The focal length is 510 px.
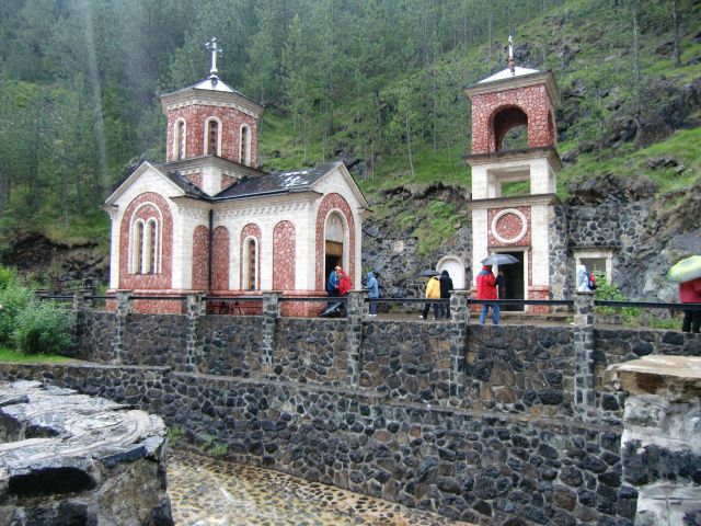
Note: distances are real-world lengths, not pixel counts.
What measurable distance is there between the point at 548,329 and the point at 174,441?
943 cm

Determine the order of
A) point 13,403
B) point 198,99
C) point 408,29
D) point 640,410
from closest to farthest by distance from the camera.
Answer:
point 640,410
point 13,403
point 198,99
point 408,29

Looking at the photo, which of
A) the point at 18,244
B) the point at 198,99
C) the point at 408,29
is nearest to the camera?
the point at 198,99

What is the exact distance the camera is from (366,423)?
10711mm

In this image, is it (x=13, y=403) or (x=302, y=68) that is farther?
(x=302, y=68)

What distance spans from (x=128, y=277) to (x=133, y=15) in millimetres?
36778

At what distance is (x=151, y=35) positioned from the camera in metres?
45.1

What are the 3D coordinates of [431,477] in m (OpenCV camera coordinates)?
(1.55, 4.13, 9.77)

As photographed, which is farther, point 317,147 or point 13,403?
point 317,147

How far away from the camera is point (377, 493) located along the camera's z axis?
10297 millimetres

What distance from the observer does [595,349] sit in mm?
8984

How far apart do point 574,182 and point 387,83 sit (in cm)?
1982

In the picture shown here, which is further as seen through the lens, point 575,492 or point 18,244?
point 18,244

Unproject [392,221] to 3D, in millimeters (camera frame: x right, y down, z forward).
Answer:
(2158, -2102, 25938)

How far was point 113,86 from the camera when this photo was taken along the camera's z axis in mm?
42750

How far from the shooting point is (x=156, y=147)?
3791 centimetres

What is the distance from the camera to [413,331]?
35.4ft

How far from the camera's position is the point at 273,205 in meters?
16.8

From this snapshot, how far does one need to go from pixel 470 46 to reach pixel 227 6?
71.3 ft

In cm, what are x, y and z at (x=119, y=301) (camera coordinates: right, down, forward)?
(-702, 118, 1542)

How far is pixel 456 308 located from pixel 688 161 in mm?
13800

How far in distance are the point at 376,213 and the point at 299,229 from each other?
440 inches

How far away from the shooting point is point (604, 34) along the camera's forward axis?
3319 cm
